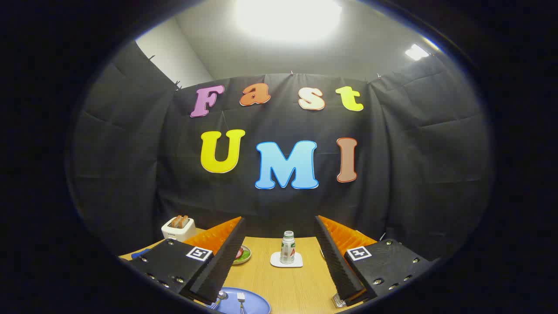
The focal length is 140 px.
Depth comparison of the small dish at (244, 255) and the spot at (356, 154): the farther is the spot at (356, 154).
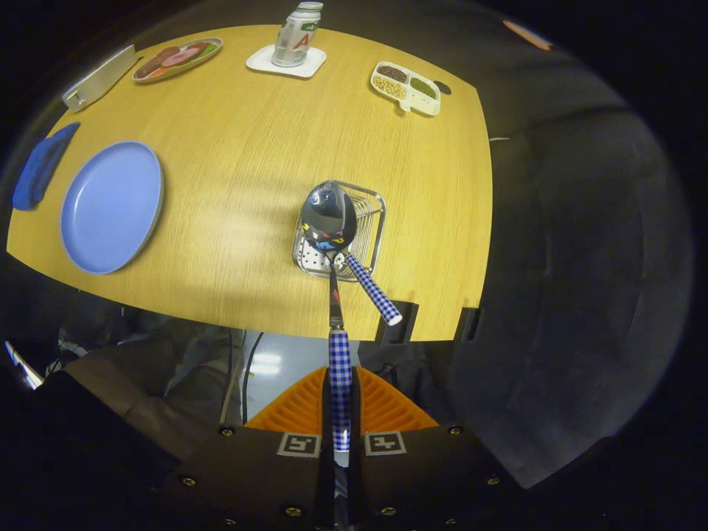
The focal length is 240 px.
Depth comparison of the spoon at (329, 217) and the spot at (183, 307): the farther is the spot at (183, 307).
